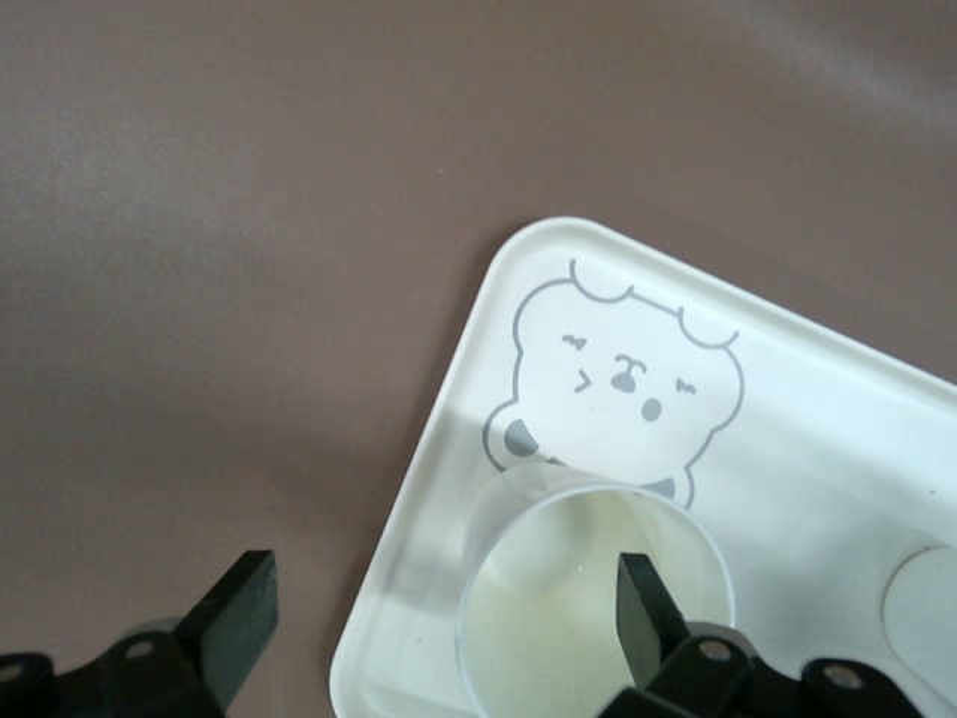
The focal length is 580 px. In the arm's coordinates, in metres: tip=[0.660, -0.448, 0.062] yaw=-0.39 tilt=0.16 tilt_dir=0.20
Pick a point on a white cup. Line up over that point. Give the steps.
White cup: pixel (561, 591)
Where the gripper would land: (435, 524)
Offset right in the picture ≈ 0.049 m
Offset up in the picture ≈ -0.028 m
Picture right, in the arm's axes = (cos(yaw), sin(yaw)) = (cos(-0.39), sin(-0.39)) = (0.925, -0.380)
Picture up, in the arm's axes = (-sin(yaw), cos(yaw)) = (0.380, 0.925)
Move = offset right * picture right + offset up * picture up = 0.049 * (0.925, -0.380) + (-0.028) * (0.380, 0.925) = (0.035, -0.045) m
New position = tip + move = (0.660, -0.448) + (0.035, -0.045) = (0.695, -0.493) m
Distance to move = sqrt(0.035^2 + (-0.045)^2) = 0.057 m
Lined up before moving (within 0.02 m)? 0.057 >= 0.02, so no
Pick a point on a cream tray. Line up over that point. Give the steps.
Cream tray: pixel (450, 450)
Where the gripper would land: (435, 524)
Offset right in the picture ≈ 0.007 m
Offset up in the picture ≈ 0.029 m
Picture right, in the arm's axes = (cos(yaw), sin(yaw)) = (cos(-0.39), sin(-0.39)) = (0.925, -0.380)
Picture up, in the arm's axes = (-sin(yaw), cos(yaw)) = (0.380, 0.925)
Move = offset right * picture right + offset up * picture up = 0.007 * (0.925, -0.380) + 0.029 * (0.380, 0.925) = (0.017, 0.024) m
New position = tip + move = (0.660, -0.448) + (0.017, 0.024) = (0.677, -0.424) m
Distance to move = sqrt(0.017^2 + 0.024^2) = 0.029 m
Lined up before moving (within 0.02 m)? 0.029 >= 0.02, so no
